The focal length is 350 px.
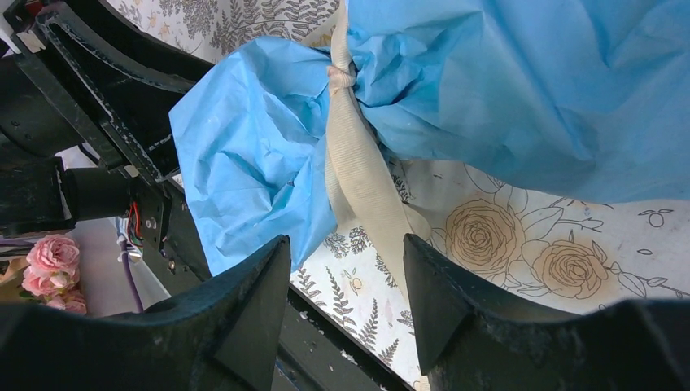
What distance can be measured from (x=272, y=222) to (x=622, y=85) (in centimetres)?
16.7

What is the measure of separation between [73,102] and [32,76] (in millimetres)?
19

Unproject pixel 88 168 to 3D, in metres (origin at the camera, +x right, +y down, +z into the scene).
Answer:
(-0.309, -0.037, 0.413)

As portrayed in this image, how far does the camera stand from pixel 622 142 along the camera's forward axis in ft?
0.305

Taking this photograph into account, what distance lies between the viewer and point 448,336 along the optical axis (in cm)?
8.2

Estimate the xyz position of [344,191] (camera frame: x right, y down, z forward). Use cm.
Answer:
(-0.2, -0.4, 16.5)

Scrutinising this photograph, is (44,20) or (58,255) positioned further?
(58,255)

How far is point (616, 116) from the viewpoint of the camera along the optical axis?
9.0cm

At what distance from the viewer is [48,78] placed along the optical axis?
17.4 cm

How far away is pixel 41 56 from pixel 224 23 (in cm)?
15.6

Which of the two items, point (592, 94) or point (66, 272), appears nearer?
point (592, 94)

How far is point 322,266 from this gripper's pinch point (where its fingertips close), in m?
0.110

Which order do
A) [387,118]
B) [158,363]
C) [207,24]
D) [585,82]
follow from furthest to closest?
[207,24]
[387,118]
[585,82]
[158,363]

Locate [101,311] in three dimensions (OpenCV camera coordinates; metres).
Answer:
(-0.427, 0.193, 0.601)

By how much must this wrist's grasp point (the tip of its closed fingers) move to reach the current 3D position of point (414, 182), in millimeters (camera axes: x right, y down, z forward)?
(38, -28, 52)

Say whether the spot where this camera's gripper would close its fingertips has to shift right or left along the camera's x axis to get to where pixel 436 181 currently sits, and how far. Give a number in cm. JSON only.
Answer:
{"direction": "right", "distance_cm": 4.9}

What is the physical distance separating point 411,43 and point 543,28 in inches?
1.70

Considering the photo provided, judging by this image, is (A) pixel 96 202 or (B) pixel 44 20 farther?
(A) pixel 96 202

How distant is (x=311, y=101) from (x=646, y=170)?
5.51 inches

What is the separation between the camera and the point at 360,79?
0.153 metres

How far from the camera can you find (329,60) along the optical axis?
179mm

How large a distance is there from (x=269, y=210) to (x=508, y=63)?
5.63 inches

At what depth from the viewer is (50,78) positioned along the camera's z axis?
174 mm

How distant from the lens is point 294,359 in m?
0.285

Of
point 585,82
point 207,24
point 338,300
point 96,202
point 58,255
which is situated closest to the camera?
point 585,82

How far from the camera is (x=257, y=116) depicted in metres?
0.188

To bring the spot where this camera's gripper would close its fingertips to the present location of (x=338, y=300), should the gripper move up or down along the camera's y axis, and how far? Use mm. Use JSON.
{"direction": "down", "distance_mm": 53}
